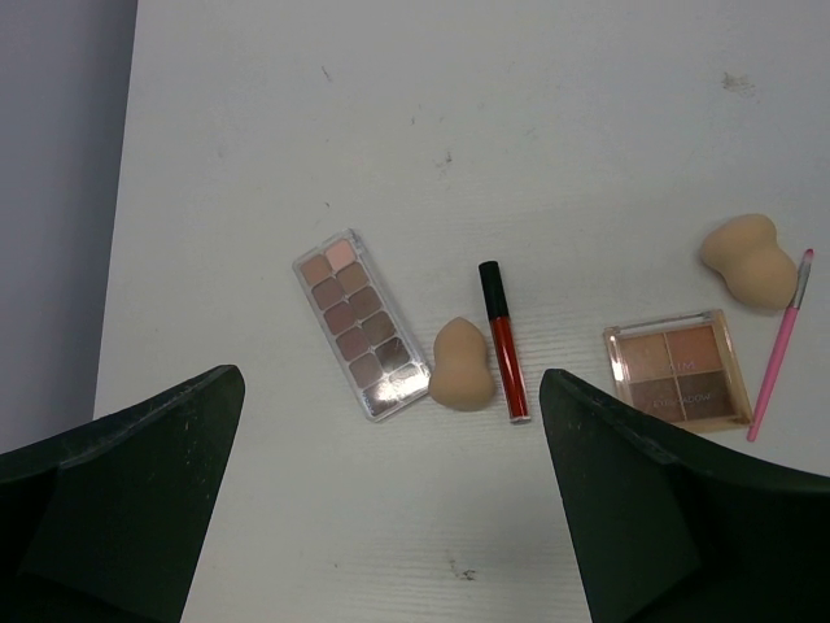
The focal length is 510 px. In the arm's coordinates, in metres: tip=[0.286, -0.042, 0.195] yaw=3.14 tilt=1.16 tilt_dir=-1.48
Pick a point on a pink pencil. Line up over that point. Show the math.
Pink pencil: at (791, 314)
Going straight down, the gripper lands at: (463, 421)
Error right in the image ≈ 0.191 m
Error up in the image ≈ 0.056 m
Image right, in the arm's axes = (cos(yaw), sin(yaw)) = (cos(3.14), sin(3.14)) = (-1.000, 0.002)
Image up, in the arm's axes = (-sin(yaw), cos(yaw)) = (-0.002, -1.000)
Move = error right × image right + error up × image up = 0.191 × (-1.000, 0.002) + 0.056 × (-0.002, -1.000) = (-0.191, -0.056) m
Target = tip + move = (0.286, -0.042) + (-0.191, -0.056) = (0.095, -0.098) m
Distance to move = √((-0.191)² + (-0.056)²) = 0.199 m
Already lined up (within 0.02 m)? 0.199 ≥ 0.02, so no
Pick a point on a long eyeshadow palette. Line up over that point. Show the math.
Long eyeshadow palette: at (381, 360)
Going straight down, the gripper lands at: (463, 421)
Error right in the image ≈ -0.052 m
Error up in the image ≈ 0.040 m
Image right, in the arm's axes = (cos(yaw), sin(yaw)) = (cos(3.14), sin(3.14)) = (-1.000, 0.002)
Image up, in the arm's axes = (-sin(yaw), cos(yaw)) = (-0.002, -1.000)
Move = error right × image right + error up × image up = -0.052 × (-1.000, 0.002) + 0.040 × (-0.002, -1.000) = (0.052, -0.040) m
Target = tip + move = (0.286, -0.042) + (0.052, -0.040) = (0.338, -0.082) m
Distance to move = √(0.052² + (-0.040)²) = 0.066 m
Already lined up (within 0.02 m)? 0.066 ≥ 0.02, so no
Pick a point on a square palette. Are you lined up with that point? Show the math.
Square palette: at (676, 370)
Going straight down, the gripper lands at: (463, 421)
Error right in the image ≈ 0.125 m
Error up in the image ≈ 0.026 m
Image right, in the arm's axes = (cos(yaw), sin(yaw)) = (cos(3.14), sin(3.14)) = (-1.000, 0.002)
Image up, in the arm's axes = (-sin(yaw), cos(yaw)) = (-0.002, -1.000)
Move = error right × image right + error up × image up = 0.125 × (-1.000, 0.002) + 0.026 × (-0.002, -1.000) = (-0.125, -0.026) m
Target = tip + move = (0.286, -0.042) + (-0.125, -0.026) = (0.161, -0.068) m
Distance to move = √((-0.125)² + (-0.026)²) = 0.128 m
Lined up (within 0.02 m)? 0.128 ≥ 0.02, so no
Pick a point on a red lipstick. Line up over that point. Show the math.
Red lipstick: at (490, 275)
Going straight down, the gripper lands at: (463, 421)
Error right in the image ≈ 0.022 m
Error up in the image ≈ 0.090 m
Image right, in the arm's axes = (cos(yaw), sin(yaw)) = (cos(3.14), sin(3.14)) = (-1.000, 0.002)
Image up, in the arm's axes = (-sin(yaw), cos(yaw)) = (-0.002, -1.000)
Move = error right × image right + error up × image up = 0.022 × (-1.000, 0.002) + 0.090 × (-0.002, -1.000) = (-0.022, -0.090) m
Target = tip + move = (0.286, -0.042) + (-0.022, -0.090) = (0.264, -0.132) m
Distance to move = √((-0.022)² + (-0.090)²) = 0.093 m
Already lined up (within 0.02 m)? 0.093 ≥ 0.02, so no
